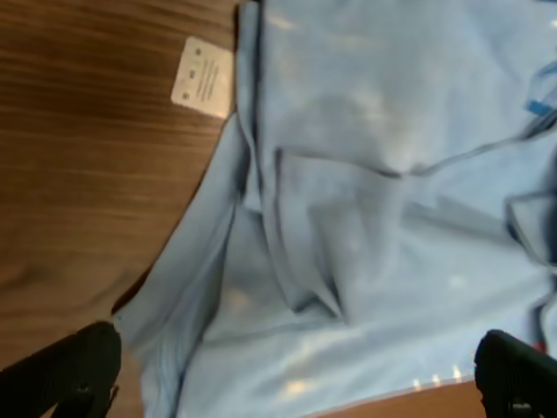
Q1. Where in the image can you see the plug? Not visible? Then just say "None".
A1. None

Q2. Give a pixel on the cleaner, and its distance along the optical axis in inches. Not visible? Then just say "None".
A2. None

